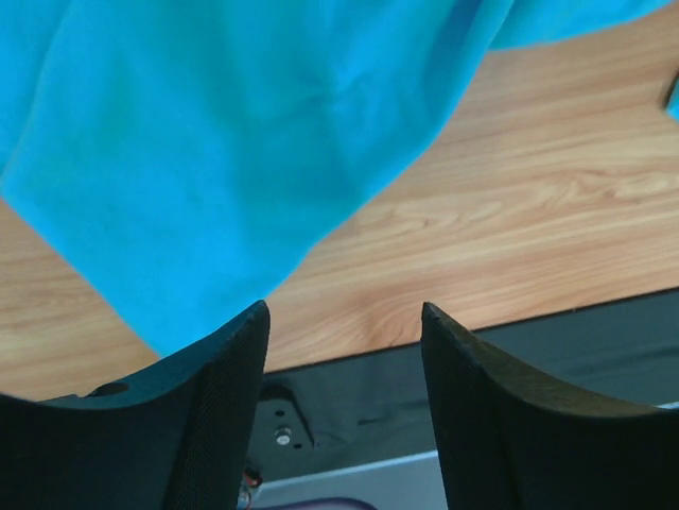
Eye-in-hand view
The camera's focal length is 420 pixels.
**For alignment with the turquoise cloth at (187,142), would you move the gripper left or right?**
left

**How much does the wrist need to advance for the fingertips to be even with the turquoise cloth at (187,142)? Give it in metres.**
0.055 metres

